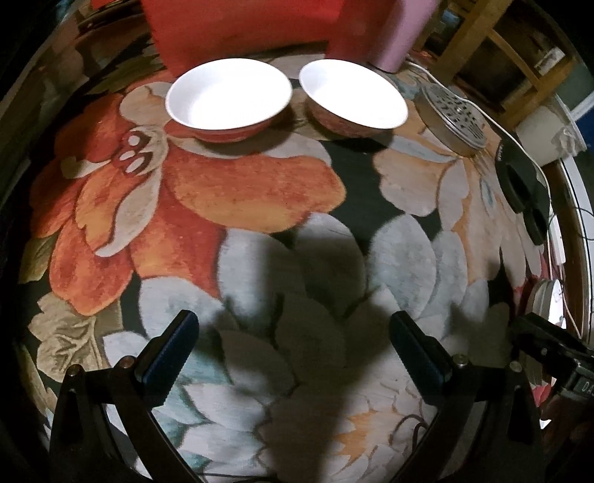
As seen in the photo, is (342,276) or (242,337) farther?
(342,276)

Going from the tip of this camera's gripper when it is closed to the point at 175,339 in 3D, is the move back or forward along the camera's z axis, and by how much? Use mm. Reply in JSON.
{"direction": "back", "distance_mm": 48}

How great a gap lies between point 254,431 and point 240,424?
0.041 ft

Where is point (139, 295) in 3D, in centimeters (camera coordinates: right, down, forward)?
(-12.6, 3.8, 14.9)

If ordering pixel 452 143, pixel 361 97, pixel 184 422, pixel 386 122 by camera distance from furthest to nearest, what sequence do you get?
pixel 452 143
pixel 361 97
pixel 386 122
pixel 184 422

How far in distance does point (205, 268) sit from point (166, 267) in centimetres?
3.2

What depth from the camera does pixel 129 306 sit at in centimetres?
14.5

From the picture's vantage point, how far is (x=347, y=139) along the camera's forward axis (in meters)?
0.221

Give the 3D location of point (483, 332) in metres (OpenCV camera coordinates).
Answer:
(0.230, 0.104, 0.198)

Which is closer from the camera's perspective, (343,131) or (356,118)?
(343,131)

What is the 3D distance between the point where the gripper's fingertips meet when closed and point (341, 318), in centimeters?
6.1

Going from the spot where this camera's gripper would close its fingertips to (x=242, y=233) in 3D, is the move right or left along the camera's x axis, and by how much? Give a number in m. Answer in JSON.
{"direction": "left", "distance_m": 0.042}

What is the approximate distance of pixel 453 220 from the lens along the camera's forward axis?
0.735 feet

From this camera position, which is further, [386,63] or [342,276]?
[386,63]

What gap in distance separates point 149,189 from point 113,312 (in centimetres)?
11.2

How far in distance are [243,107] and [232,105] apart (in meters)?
0.012

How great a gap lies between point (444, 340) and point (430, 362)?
16.5cm

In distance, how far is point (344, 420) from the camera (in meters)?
0.152

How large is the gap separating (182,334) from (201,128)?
136 mm

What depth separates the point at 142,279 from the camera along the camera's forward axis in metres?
0.152

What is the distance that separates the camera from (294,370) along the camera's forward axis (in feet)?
0.518

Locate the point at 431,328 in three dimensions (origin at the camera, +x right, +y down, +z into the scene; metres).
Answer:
(0.132, 0.079, 0.186)

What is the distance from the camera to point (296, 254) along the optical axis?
0.180 metres

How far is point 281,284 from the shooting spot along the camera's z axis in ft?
0.567

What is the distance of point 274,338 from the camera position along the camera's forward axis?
0.531 ft

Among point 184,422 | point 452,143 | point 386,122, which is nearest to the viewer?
point 184,422

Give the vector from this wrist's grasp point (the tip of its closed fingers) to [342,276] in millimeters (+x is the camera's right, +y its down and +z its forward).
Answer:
(38, -11, 53)
